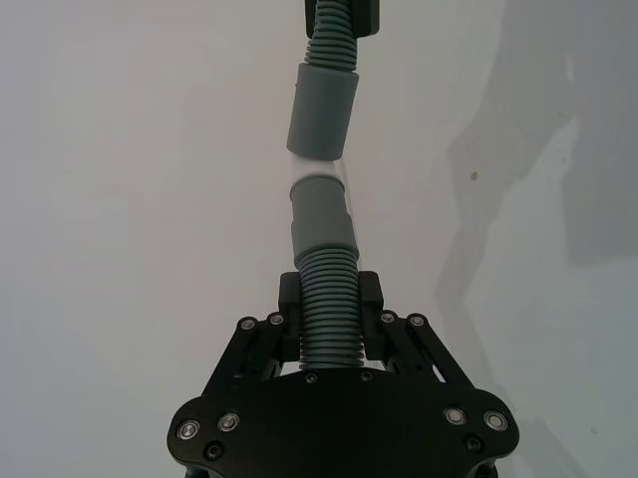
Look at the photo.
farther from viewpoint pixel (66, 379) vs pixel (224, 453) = Pixel (66, 379).
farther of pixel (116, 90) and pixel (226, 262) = Pixel (116, 90).
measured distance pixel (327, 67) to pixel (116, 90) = 33.4 cm.
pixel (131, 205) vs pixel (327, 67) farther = Pixel (131, 205).
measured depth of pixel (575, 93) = 19.3 cm.
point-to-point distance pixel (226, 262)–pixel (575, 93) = 28.0 cm.
